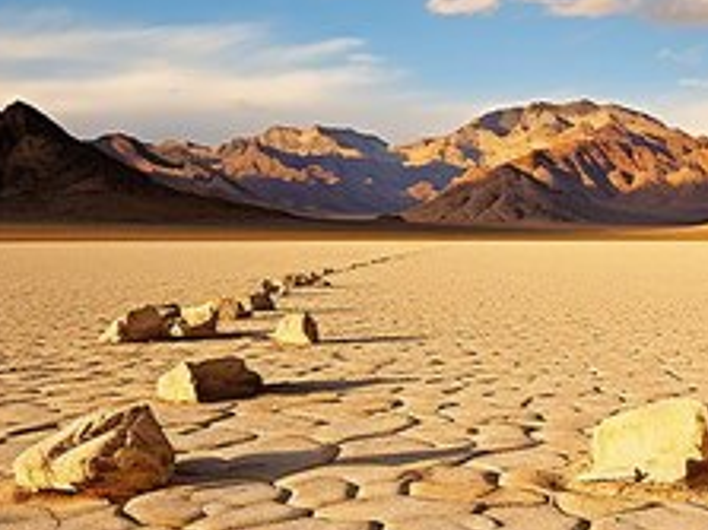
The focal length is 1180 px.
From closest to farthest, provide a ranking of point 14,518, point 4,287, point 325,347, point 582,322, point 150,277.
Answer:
point 14,518 → point 325,347 → point 582,322 → point 4,287 → point 150,277

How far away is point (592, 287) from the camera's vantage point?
44.6 feet

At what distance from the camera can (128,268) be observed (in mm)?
18011

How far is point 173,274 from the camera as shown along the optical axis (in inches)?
640

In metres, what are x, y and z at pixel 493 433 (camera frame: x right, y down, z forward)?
(0.47, 0.56, 3.89)

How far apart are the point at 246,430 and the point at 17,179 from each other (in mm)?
56589

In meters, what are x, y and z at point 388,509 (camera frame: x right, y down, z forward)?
(0.09, 0.60, 2.87)

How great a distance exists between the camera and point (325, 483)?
3158 mm

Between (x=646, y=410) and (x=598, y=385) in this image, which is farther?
(x=598, y=385)

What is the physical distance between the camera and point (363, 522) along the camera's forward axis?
275 centimetres

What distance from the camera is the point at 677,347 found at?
22.2ft

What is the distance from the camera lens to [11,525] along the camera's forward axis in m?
2.71

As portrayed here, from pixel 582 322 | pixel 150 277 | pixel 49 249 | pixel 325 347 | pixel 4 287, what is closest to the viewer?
pixel 325 347

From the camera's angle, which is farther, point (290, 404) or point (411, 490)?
point (290, 404)

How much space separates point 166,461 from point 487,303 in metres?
7.72

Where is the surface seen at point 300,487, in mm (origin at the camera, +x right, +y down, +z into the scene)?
(-143, 592, 3123)

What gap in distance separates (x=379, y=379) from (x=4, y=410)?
1.67m

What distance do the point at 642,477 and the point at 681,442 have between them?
133mm

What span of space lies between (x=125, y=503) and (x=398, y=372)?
275 cm

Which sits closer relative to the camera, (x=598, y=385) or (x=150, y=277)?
(x=598, y=385)

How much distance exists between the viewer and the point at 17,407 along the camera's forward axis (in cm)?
451

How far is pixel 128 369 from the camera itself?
5747 mm

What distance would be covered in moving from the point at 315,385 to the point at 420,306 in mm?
5122
